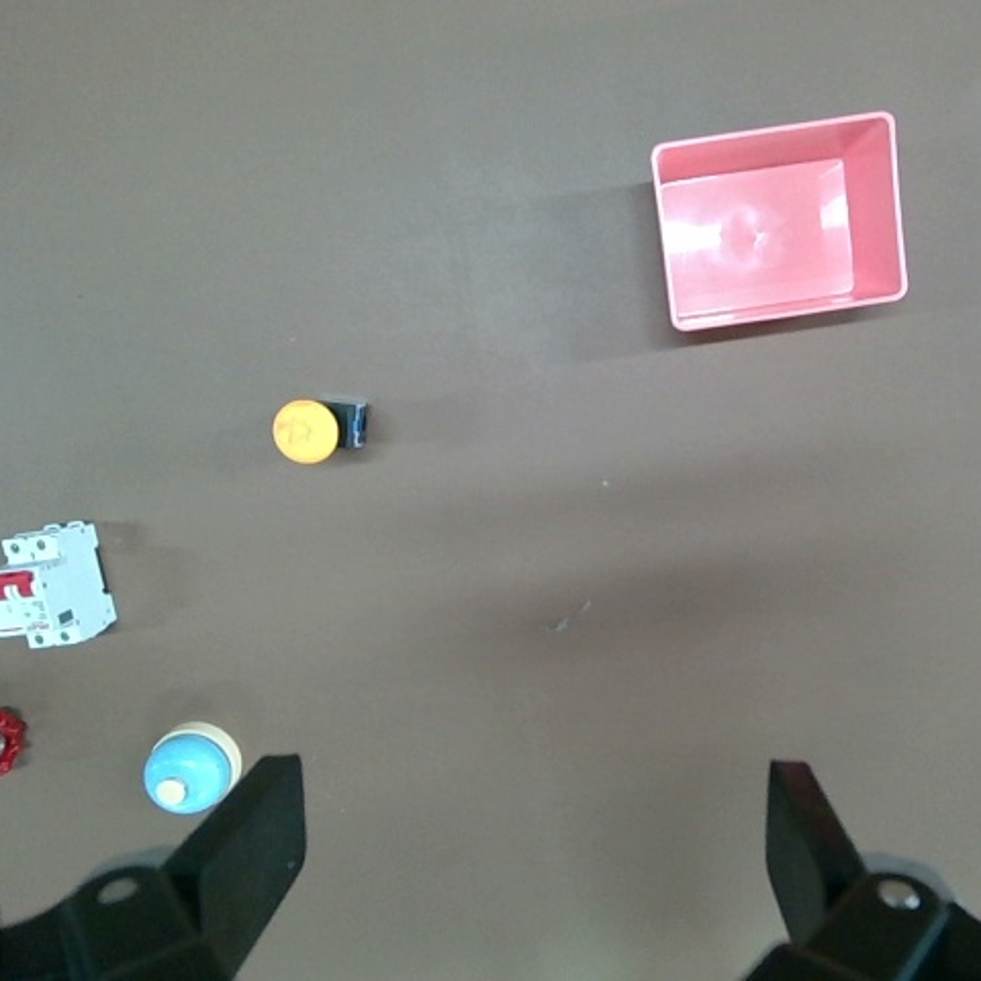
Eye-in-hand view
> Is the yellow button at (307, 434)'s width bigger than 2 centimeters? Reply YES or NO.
YES
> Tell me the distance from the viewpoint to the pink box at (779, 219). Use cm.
53.3 centimeters
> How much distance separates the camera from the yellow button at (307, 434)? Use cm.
47.7 centimeters
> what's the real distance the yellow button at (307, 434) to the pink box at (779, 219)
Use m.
0.338 meters
